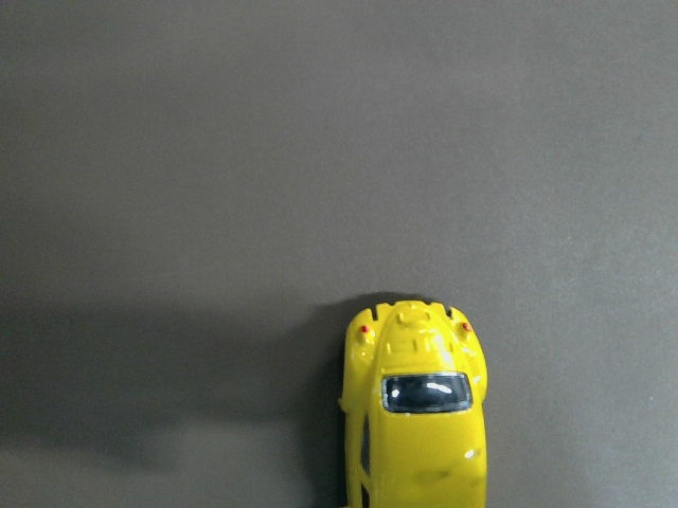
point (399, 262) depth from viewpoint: 16.9 centimeters
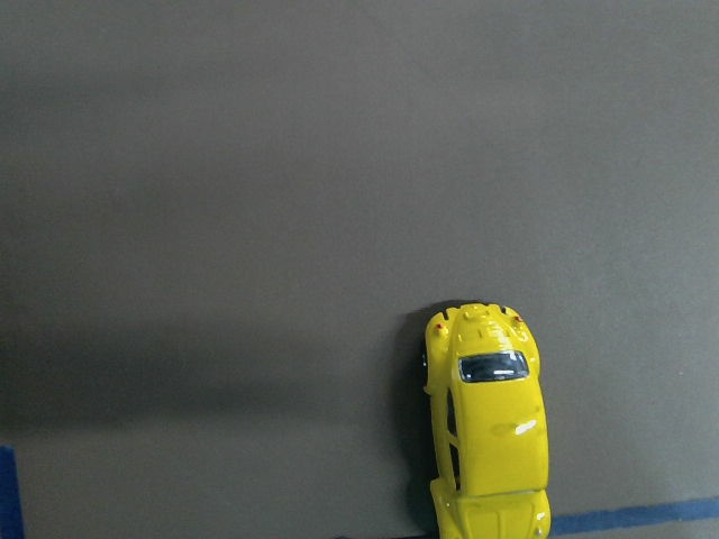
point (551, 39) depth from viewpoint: 22.6 centimeters
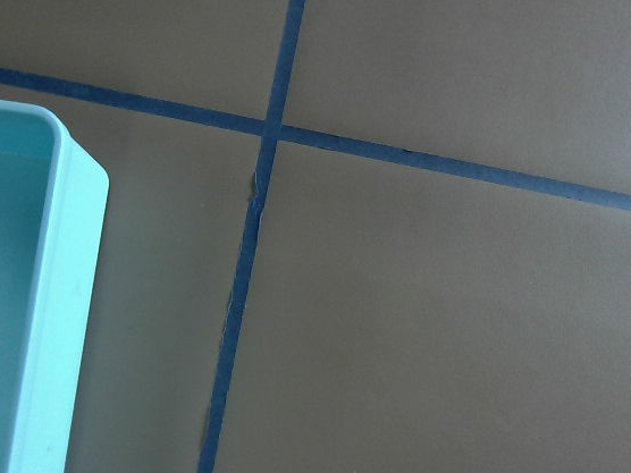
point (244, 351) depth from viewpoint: 32.9 centimeters
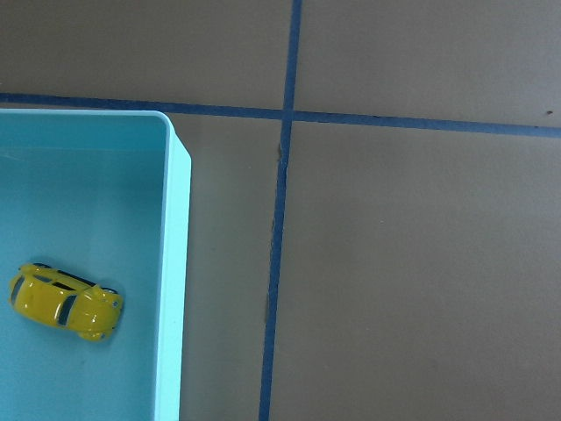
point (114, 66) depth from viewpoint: 41.4 centimeters
